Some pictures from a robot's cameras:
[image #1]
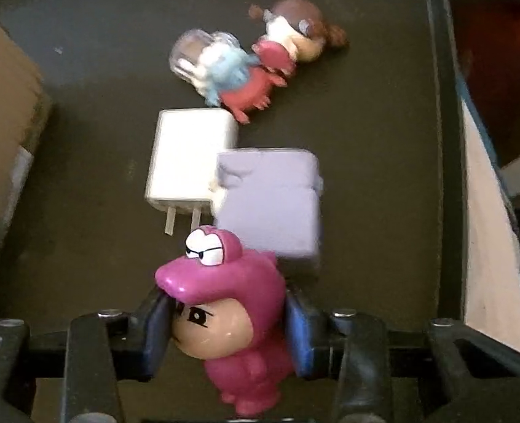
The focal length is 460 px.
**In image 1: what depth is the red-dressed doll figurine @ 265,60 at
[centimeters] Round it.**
23

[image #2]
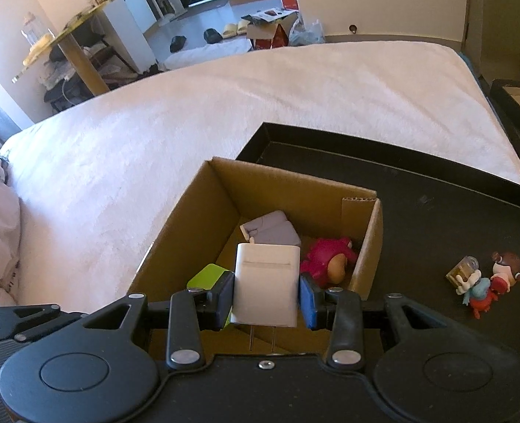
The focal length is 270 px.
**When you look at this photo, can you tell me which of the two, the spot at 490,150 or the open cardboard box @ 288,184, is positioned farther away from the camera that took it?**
spot at 490,150

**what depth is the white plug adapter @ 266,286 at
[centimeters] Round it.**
13

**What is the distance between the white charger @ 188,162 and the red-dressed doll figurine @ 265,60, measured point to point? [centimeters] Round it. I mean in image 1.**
7

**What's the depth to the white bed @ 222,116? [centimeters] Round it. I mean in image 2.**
46

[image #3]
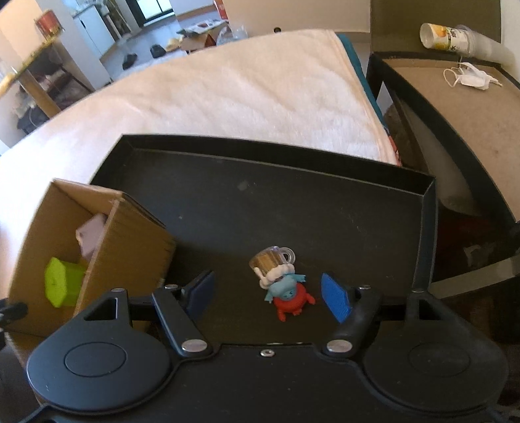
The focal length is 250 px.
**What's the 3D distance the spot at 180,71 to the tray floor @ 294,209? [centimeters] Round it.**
42

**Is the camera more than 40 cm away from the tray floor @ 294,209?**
no

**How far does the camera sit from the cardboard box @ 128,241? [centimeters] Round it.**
18

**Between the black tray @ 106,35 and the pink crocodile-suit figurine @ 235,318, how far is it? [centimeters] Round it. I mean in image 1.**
24

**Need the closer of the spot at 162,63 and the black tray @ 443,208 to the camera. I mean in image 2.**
black tray @ 443,208

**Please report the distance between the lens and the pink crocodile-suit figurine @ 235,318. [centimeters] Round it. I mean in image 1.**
12

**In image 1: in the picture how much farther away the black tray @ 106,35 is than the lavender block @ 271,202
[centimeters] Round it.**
11

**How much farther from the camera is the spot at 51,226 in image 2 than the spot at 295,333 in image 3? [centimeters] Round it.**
26

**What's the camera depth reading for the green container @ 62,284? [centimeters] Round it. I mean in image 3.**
20

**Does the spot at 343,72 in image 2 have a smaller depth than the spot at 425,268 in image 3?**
no

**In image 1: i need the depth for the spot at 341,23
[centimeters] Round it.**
25

